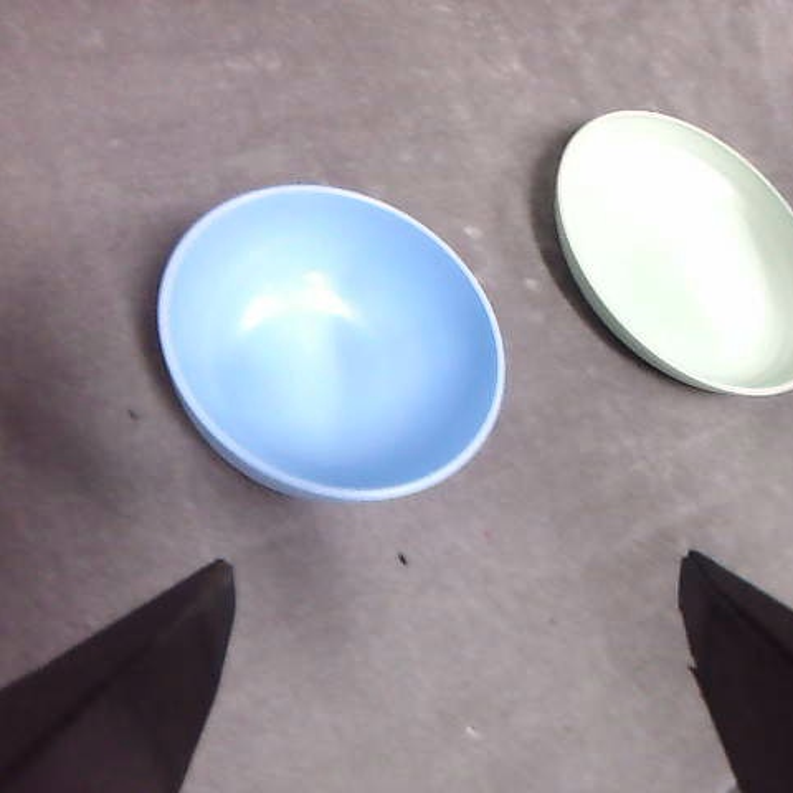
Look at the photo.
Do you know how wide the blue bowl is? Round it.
approx. 14 centimeters
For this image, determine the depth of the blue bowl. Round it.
approx. 34 centimeters
